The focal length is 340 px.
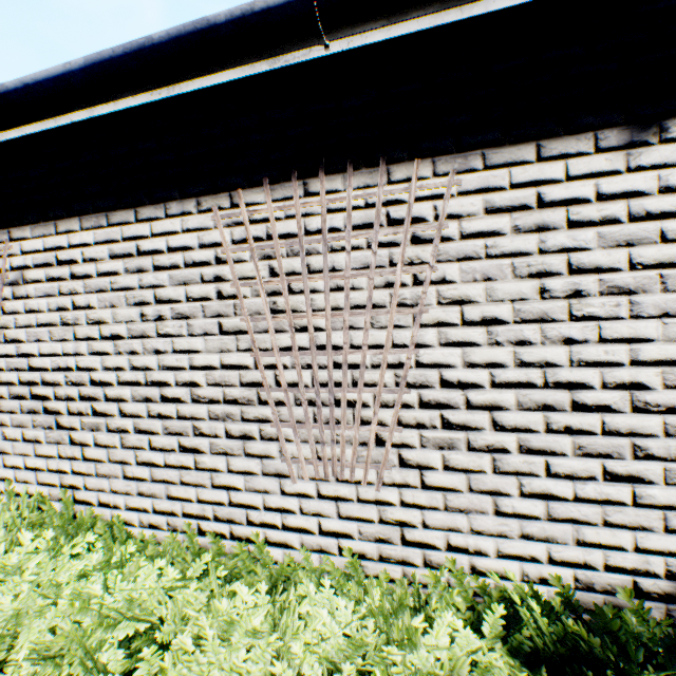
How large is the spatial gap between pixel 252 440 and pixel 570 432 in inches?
72.4

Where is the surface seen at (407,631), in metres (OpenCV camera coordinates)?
(0.29, 1.21, 1.40)

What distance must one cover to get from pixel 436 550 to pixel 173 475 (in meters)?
1.82

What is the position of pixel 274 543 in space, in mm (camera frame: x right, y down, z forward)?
(-419, 1347, 2217)

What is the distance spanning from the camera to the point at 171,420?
7.86 ft

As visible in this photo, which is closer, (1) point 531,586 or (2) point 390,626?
(2) point 390,626

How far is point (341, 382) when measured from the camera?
205 centimetres

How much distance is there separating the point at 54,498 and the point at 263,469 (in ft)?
6.29

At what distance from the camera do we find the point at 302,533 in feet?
7.09

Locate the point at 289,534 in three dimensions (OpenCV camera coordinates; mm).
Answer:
(-311, 1274, 2186)

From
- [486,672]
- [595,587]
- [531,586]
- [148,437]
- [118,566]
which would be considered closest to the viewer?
[486,672]

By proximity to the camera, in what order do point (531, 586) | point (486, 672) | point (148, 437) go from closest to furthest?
point (486, 672) → point (531, 586) → point (148, 437)

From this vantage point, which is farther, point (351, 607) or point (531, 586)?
point (351, 607)

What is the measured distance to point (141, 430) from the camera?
2469 millimetres

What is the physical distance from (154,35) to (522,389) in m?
2.71

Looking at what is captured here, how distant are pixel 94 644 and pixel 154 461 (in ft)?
3.27

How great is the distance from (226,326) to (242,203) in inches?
31.5

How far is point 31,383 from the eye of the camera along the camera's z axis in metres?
2.75

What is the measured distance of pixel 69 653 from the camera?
68.5 inches

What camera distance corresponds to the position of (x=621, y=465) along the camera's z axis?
1688 mm

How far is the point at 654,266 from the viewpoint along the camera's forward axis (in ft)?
5.32

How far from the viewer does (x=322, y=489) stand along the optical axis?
211 cm

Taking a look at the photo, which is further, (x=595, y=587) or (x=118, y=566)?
(x=118, y=566)
